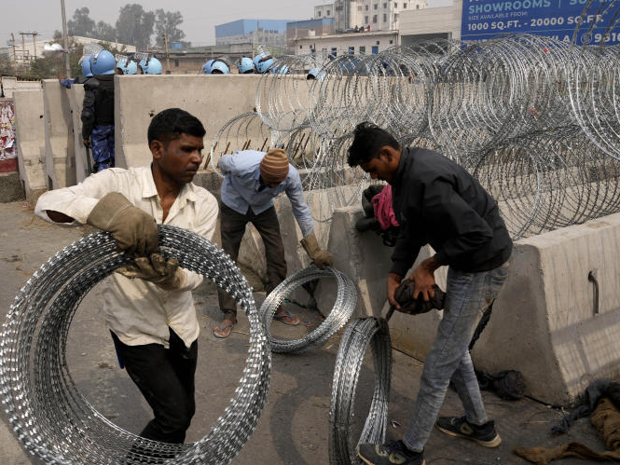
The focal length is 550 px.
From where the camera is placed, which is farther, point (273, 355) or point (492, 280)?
point (273, 355)

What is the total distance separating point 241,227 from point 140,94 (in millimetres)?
4416

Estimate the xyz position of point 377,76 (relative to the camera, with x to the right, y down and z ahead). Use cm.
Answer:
(98, -229, 813)

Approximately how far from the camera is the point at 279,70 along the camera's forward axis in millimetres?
10379

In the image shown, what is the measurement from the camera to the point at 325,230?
6.75m

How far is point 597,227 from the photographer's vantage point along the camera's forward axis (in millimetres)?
4791

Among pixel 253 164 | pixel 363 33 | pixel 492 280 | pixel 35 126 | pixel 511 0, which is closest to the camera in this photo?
pixel 492 280

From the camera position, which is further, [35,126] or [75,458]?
[35,126]

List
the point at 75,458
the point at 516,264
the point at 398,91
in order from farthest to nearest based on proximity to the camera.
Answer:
the point at 398,91 → the point at 516,264 → the point at 75,458

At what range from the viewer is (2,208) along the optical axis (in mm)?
10648

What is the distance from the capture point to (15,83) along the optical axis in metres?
17.1

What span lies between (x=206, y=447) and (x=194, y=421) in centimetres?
158

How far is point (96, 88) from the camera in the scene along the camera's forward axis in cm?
894

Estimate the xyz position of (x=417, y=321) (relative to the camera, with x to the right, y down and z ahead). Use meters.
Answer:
(0.94, 0.79, 5.04)

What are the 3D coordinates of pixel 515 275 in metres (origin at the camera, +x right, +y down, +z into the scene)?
(1.55, 0.32, 4.37)

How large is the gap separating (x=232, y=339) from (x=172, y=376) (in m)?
2.80

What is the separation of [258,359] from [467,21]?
42751 mm

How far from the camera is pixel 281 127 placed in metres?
10.5

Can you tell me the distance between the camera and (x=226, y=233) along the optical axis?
5704 millimetres

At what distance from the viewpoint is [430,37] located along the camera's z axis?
45416mm

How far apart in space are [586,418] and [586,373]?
14.8 inches

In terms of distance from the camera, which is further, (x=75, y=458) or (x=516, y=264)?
(x=516, y=264)

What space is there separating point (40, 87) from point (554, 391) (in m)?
13.0
